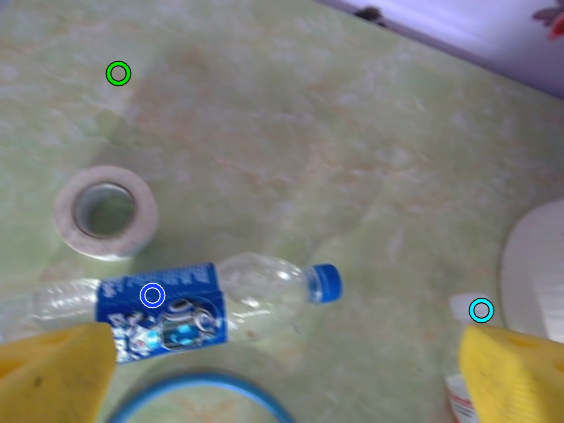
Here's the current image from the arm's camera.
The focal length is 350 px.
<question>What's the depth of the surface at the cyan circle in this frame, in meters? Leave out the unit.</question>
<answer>0.297</answer>
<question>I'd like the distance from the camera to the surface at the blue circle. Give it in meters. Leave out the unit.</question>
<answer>0.224</answer>
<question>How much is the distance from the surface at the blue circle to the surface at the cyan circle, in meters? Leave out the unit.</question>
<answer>0.269</answer>
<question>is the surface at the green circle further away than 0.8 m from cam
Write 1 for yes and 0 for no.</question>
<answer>0</answer>
